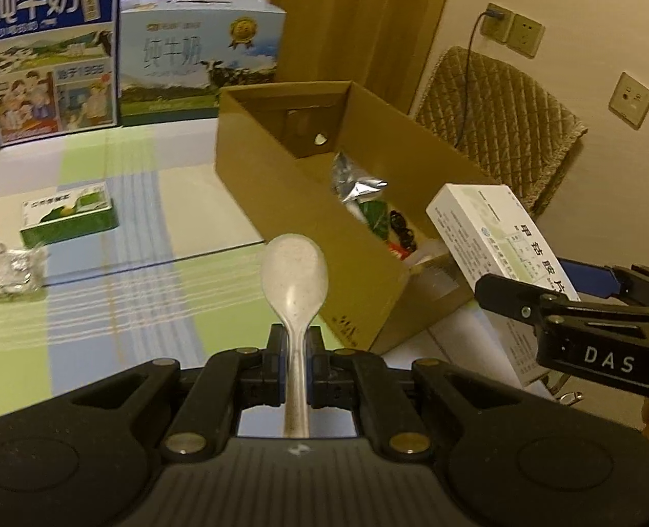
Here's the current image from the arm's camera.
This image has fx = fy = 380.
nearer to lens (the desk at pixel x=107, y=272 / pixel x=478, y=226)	pixel x=478, y=226
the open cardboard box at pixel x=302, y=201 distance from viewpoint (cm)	34.0
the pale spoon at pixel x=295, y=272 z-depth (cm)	17.5
